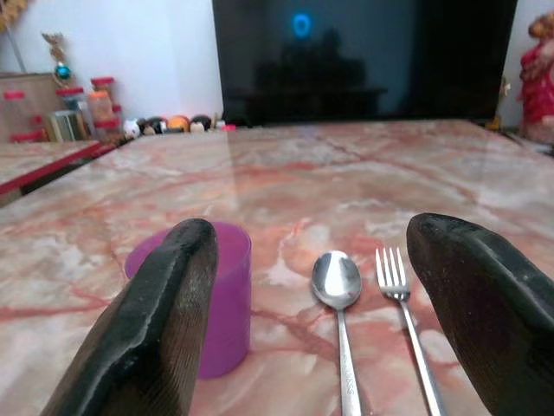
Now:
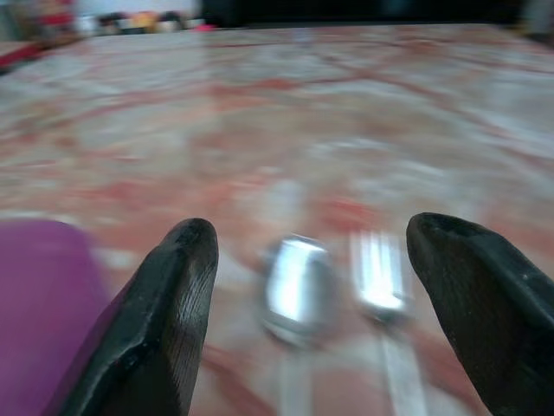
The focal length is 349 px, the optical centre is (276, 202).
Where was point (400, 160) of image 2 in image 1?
[399, 212]
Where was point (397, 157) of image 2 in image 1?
[397, 210]
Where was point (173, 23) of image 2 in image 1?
[203, 125]
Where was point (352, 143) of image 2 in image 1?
[364, 202]
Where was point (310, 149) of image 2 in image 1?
[333, 207]
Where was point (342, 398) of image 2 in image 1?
[372, 334]
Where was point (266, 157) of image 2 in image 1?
[302, 212]
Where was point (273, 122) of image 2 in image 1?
[304, 191]
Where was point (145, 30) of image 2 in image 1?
[183, 130]
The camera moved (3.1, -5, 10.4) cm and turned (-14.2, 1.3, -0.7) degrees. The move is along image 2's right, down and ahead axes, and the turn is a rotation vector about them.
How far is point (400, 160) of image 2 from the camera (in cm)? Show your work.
Match in image 1: (399, 212)
Lens distortion: small
Without the rotation = (399, 212) rotated by (14.2, -1.3, 0.7) degrees = (393, 126)
Parallax in y = 126 − 160 = -34 px
Pixels from centre = 126 − 202 = -76 px
Depth = (focal length × move down − pixels from centre × move ahead) ÷ parallax = (349 × (-5) − (-76) × 10.4) ÷ (-34) = (-1745 − (-790.4)) ÷ (-34) = -954.6 ÷ (-34) = 28.1 cm
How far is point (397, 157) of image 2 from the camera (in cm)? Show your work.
Match in image 1: (397, 210)
Lens distortion: small
Without the rotation = (397, 210) rotated by (14.2, -1.3, 0.7) degrees = (391, 124)
Parallax in y = 124 − 157 = -33 px
Pixels from centre = 124 − 202 = -78 px
Depth = (focal length × move down − pixels from centre × move ahead) ÷ parallax = (349 × (-5) − (-78) × 10.4) ÷ (-33) = (-1745 − (-811.2)) ÷ (-33) = -933.8 ÷ (-33) = 28.3 cm
